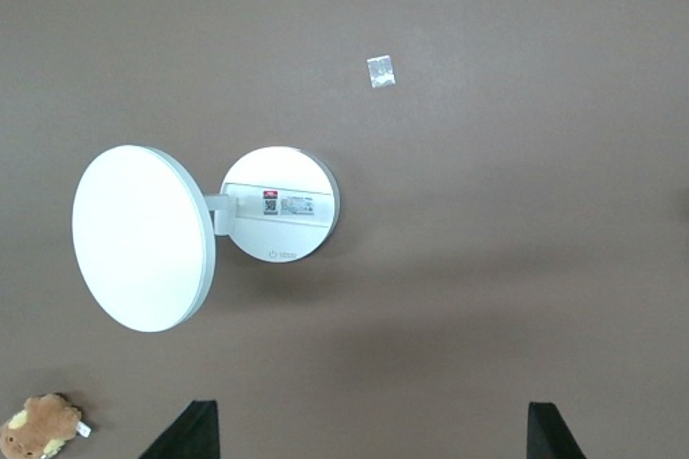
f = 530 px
**Question:** Do you know how far the fingertips are from the small paper scrap located at (379,73)? (Unit: meters) No need to be exact.
**Answer:** About 0.43 metres.

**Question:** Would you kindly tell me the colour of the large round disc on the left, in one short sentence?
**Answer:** The large round disc is white.

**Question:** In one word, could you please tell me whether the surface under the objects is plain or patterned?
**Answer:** Plain

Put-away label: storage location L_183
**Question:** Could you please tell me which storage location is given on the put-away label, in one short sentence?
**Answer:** The storage location is L_183.

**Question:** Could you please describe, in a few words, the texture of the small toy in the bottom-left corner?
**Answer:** Soft and fuzzy

